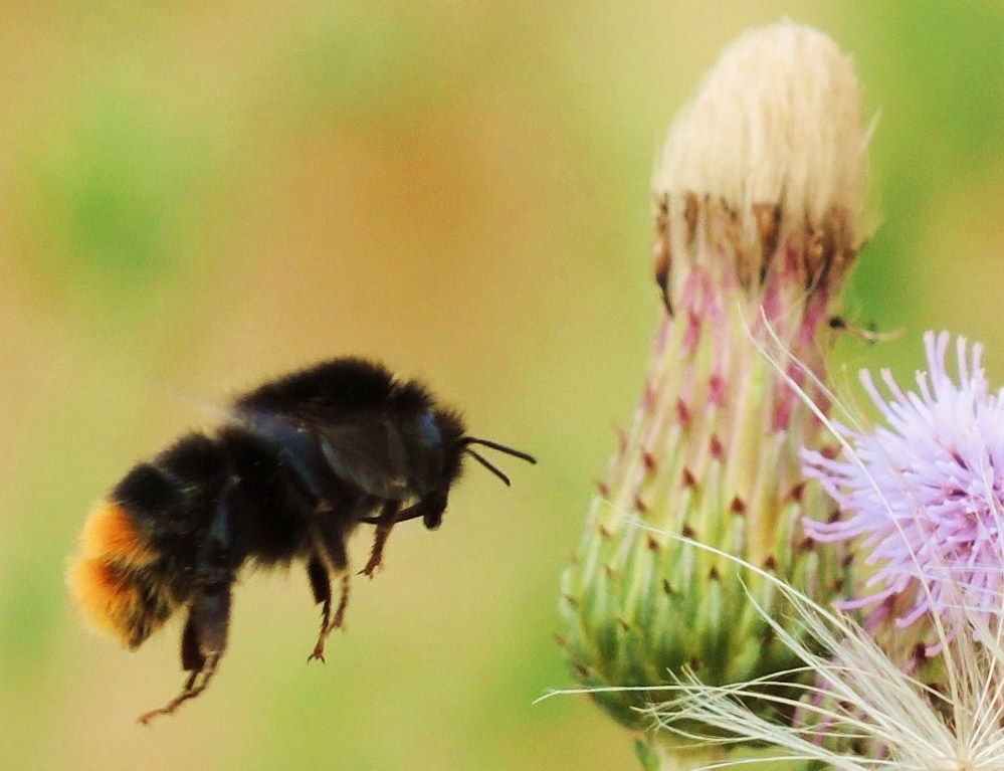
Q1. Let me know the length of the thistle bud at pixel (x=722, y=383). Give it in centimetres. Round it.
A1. roughly 2cm

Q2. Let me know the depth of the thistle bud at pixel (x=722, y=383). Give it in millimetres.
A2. roughly 59mm

